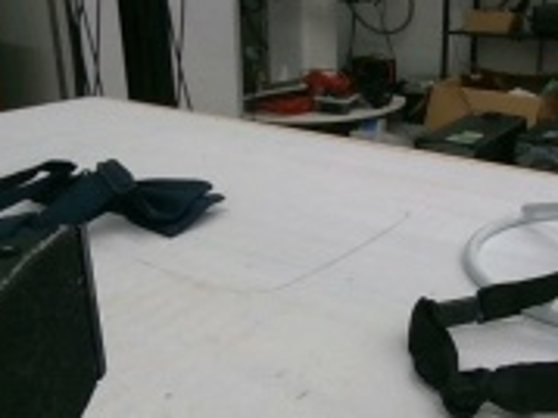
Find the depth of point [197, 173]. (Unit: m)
~0.469 m
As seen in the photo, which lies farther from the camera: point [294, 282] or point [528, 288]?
point [294, 282]
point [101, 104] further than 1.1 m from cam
no
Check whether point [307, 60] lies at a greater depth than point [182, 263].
yes
